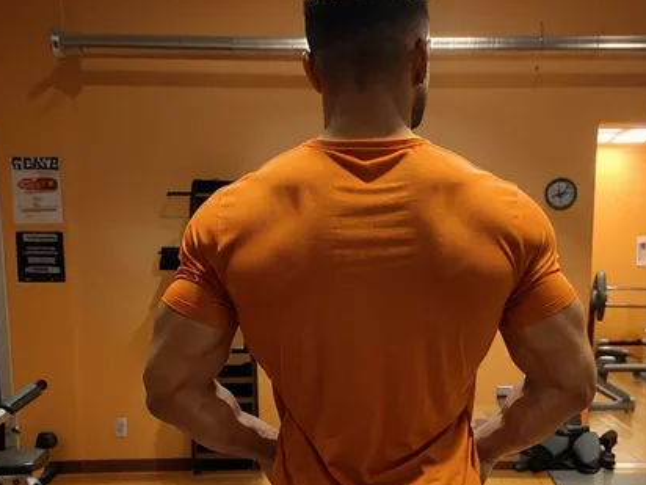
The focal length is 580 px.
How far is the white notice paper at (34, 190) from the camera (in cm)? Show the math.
Endpoints: (37, 156), (37, 225)
Actual size ≈ 39.6 cm
Size in the image = 225 - 156 = 69 px
Distance from the camera = focal length · actual size / size in the image = 580 · 39.6 / 69 = 332.9 cm
